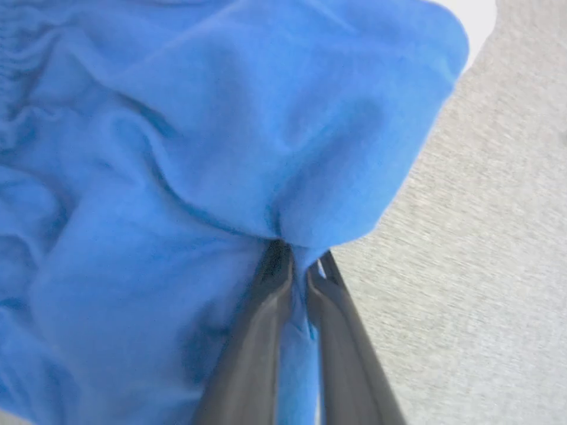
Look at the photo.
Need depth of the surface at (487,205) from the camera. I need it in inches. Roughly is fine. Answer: 6
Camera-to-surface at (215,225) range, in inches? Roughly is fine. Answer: 4
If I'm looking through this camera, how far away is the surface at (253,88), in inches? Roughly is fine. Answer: 3
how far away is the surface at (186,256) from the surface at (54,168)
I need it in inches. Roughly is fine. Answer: 2
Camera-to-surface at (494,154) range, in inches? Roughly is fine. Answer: 6
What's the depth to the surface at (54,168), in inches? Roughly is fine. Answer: 4
